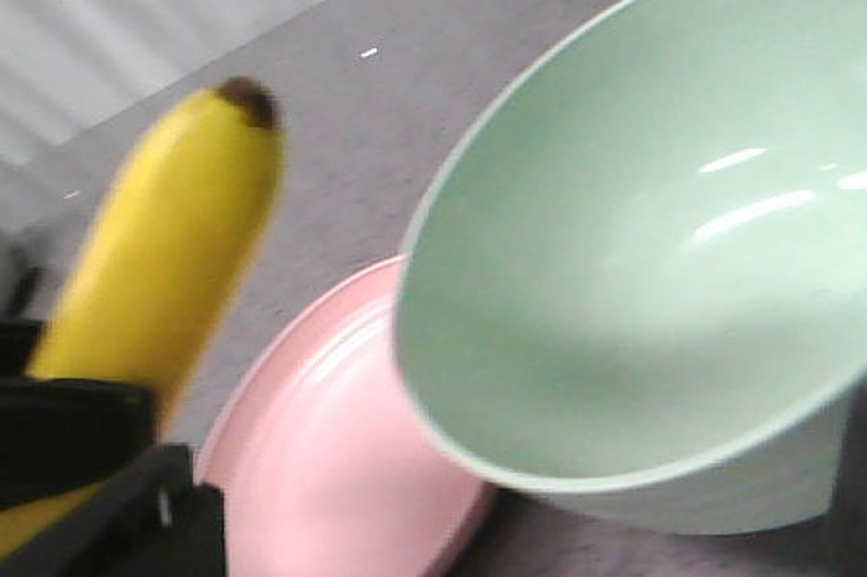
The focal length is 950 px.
1. What is the fingertip distance to the bowl at column 742, row 209? Round it. Spell it out.
Ten inches.
2. nearest to the jaws — the plate at column 346, row 512 or the banana at column 167, row 251?
The banana.
